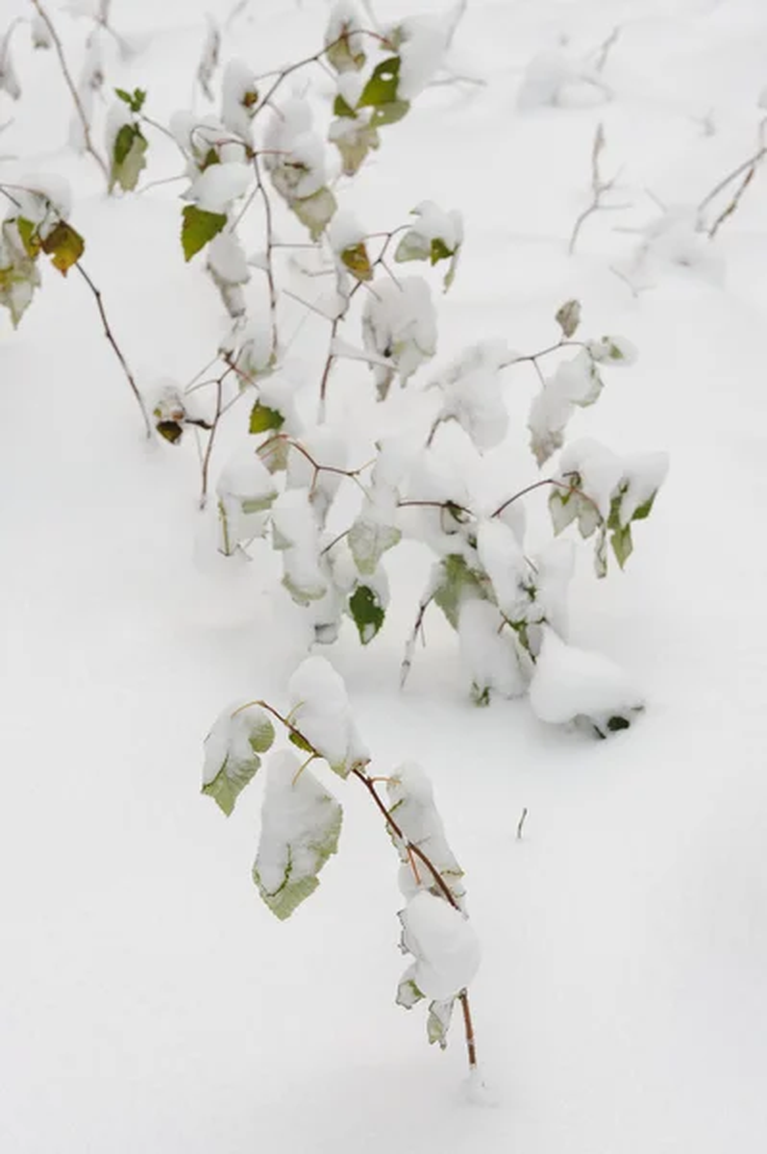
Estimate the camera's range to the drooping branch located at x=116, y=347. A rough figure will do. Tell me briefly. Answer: Around 97 cm.
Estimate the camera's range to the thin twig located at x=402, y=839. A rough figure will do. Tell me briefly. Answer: Around 58 cm.
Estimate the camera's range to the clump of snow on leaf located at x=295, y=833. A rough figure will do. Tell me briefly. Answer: Around 57 cm.
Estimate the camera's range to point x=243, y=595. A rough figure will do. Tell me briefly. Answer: Around 93 cm.
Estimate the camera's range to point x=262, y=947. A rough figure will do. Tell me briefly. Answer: Around 69 cm.
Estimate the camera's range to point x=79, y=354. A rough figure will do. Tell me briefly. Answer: Around 112 cm.
